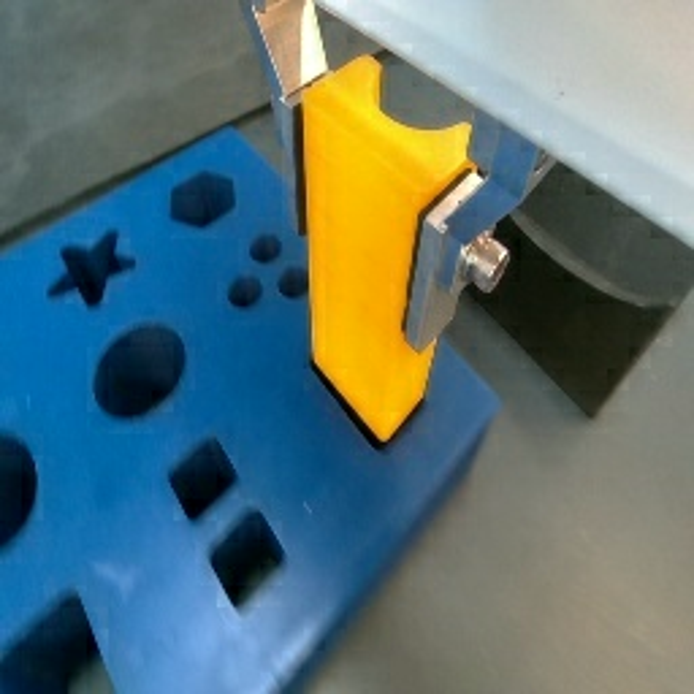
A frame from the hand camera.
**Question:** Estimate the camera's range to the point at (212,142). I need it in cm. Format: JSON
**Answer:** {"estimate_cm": 28.9}

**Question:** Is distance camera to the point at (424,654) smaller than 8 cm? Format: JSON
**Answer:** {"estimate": false}

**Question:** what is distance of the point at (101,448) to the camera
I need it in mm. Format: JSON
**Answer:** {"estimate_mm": 182}

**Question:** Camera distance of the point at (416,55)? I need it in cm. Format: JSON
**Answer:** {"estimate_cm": 8.1}

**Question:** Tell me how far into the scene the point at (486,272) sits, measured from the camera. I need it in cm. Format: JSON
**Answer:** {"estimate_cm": 10.5}

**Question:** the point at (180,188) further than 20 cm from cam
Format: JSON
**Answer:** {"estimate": true}

